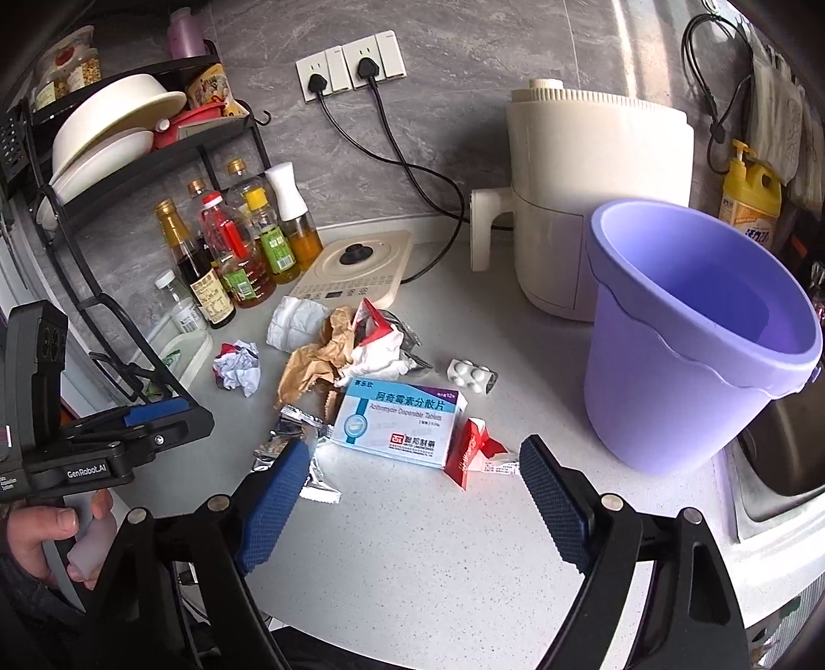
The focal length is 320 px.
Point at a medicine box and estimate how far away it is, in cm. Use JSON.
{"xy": [397, 423], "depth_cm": 25.7}
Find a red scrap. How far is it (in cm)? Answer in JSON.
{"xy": [469, 449], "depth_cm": 22.7}
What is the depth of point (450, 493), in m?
0.230
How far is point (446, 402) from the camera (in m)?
0.256
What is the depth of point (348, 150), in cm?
44.7
